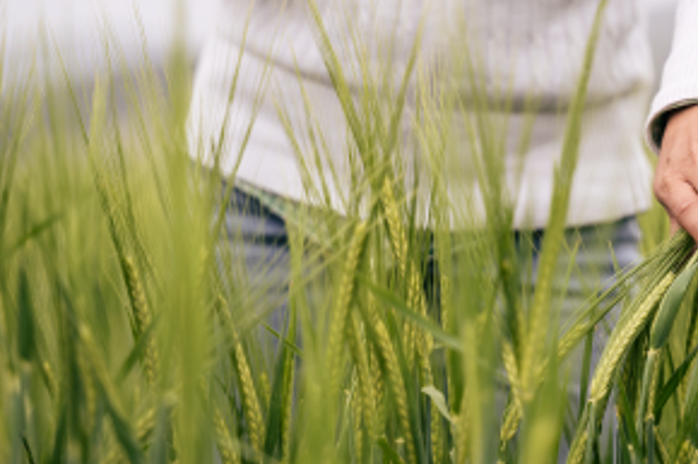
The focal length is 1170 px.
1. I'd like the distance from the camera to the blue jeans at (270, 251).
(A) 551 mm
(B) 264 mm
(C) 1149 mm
(C) 1149 mm
